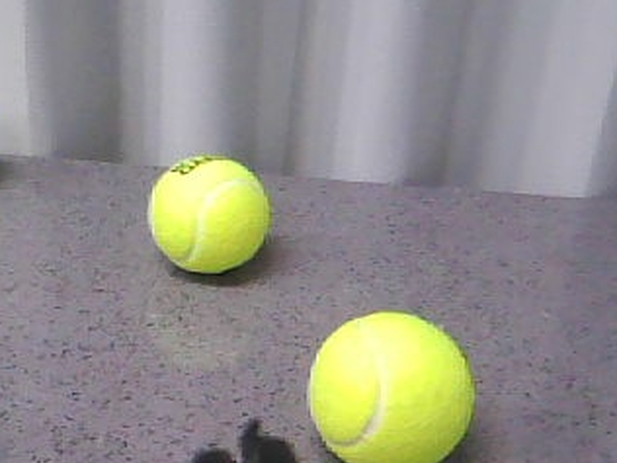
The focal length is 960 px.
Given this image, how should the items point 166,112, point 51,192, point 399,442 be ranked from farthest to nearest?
point 166,112 > point 51,192 > point 399,442

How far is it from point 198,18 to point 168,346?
0.859 feet

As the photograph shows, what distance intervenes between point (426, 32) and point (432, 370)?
33.1cm

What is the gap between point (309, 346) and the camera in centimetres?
48.4

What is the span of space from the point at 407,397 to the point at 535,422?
0.10m

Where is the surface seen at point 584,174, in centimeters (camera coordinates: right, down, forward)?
(18.9, -3.9, 68.5)

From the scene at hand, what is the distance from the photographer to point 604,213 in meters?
0.67

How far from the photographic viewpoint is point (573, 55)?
66.0 cm

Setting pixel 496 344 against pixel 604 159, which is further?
pixel 604 159

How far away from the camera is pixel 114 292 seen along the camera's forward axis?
1.690 ft

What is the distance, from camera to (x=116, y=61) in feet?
2.24

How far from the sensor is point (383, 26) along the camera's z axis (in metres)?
0.64

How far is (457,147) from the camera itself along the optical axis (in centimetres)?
70.9

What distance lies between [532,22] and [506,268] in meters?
0.18

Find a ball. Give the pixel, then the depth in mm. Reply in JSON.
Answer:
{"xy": [389, 395], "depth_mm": 370}

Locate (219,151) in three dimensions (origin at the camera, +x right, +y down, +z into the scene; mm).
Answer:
(-64, -57, 685)

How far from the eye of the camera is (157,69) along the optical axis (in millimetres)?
672

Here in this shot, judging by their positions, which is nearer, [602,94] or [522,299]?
[522,299]
